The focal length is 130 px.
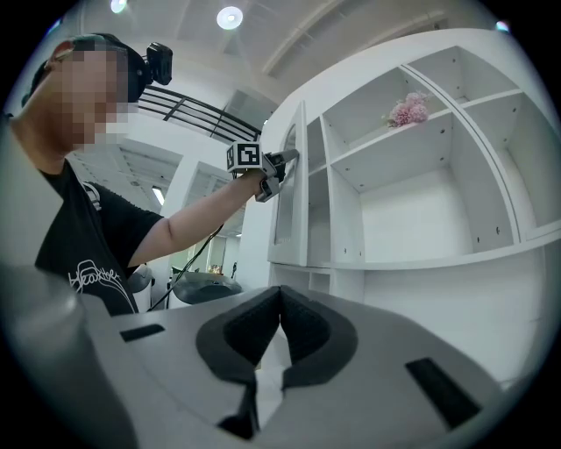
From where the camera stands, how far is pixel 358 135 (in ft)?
1.798

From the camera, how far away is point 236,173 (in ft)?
1.020

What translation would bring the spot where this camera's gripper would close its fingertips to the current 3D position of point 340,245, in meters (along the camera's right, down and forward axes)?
(0.167, 0.009, 0.232)

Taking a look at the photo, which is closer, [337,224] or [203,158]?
[337,224]

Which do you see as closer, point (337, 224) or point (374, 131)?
point (337, 224)

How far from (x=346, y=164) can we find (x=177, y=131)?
2.135 metres

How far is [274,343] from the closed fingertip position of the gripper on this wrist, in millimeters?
544

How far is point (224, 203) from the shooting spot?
304 millimetres

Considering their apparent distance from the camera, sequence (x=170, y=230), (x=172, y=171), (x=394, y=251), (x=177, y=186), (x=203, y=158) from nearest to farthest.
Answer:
(x=170, y=230)
(x=394, y=251)
(x=177, y=186)
(x=203, y=158)
(x=172, y=171)

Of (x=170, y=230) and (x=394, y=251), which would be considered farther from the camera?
(x=394, y=251)

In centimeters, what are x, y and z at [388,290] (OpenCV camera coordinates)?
(36.2, 22.8, 34.4)

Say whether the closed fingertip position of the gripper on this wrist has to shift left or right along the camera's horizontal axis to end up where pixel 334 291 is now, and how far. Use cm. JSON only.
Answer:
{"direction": "right", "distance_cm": 13.9}

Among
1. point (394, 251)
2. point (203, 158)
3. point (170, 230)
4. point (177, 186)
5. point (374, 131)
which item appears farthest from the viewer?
point (203, 158)

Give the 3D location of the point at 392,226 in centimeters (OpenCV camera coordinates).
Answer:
(39.9, 1.3, 39.4)

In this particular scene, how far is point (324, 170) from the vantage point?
1.375 ft

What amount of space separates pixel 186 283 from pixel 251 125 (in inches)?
112.97

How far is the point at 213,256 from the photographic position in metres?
5.656

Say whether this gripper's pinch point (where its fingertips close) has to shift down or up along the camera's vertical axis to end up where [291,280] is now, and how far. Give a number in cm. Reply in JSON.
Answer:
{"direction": "down", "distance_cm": 19.5}

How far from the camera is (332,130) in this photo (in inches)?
20.09

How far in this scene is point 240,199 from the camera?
0.319 metres

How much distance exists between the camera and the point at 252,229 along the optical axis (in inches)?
56.38

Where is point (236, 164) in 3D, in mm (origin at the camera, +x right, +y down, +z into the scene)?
(-99, -130, 271)

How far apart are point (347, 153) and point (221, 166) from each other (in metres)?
1.743

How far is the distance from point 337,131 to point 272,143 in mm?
1278

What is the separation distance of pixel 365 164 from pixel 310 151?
1.402ft

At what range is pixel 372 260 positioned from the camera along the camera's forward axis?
0.430m

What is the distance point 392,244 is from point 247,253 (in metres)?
1.274
